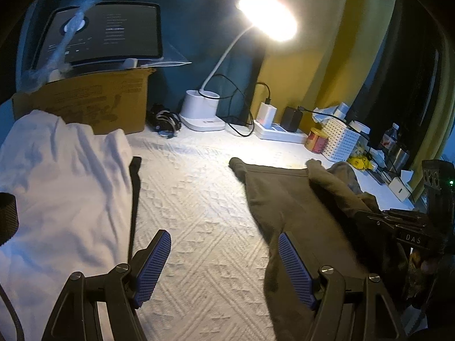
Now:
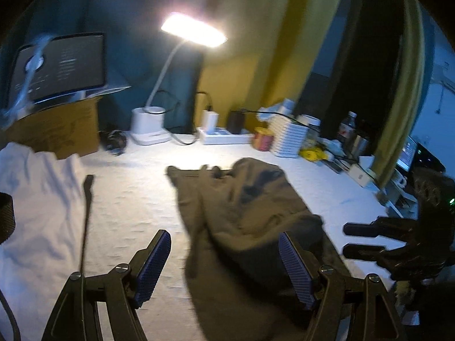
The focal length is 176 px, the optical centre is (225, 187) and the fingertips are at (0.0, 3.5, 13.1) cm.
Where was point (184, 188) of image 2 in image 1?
[254, 185]
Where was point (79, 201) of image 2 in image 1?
[125, 187]
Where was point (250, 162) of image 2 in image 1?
[318, 164]
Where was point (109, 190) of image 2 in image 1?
[162, 177]
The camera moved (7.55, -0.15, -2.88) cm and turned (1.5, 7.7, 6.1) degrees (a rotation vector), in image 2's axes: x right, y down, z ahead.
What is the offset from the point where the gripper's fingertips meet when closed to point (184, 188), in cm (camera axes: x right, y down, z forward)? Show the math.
In image 1: (254, 185)
Lens distortion: small
Without the rotation = (254, 185) rotated by (-1.5, -7.7, -6.1) degrees = (230, 188)
Disparity in x = 230 - 184 = 46 px
Pixels from centre = 230 - 225 = 5 px
Depth = (focal length · move right - pixels from centre · move ahead) / disparity = (176 · 7.55 - 5 · (-2.88)) / 46 = (1328.8 - (-14.4)) / 46 = 1343.2 / 46 = 29.2 cm
Right of the camera = (x - centre x) · depth / focal length = (184 - 225) · 29.2 / 176 = -6.8 cm
Down from the camera = (y - centre y) · depth / focal length = (188 - 187) · 29.2 / 176 = 0.2 cm
From the fingertips = (right, down, depth) - fingertips = (-6.8, 0.2, 29.2) - (0.0, 3.5, 13.1) = (-6.8, -3.3, 16.1) cm
Between the fingers? no
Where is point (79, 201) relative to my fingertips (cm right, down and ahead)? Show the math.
In image 1: (125, 187)
Lens distortion: too large to triangulate
Estimated depth ≈ 19.3 cm
Right of the camera ≈ -21.5 cm
Down from the camera ≈ 2.1 cm
From the fingertips = (right, down, depth) - fingertips = (-21.5, 2.1, 19.3) - (0.0, 3.5, 13.1) = (-21.5, -1.4, 6.2) cm
Between the fingers? no
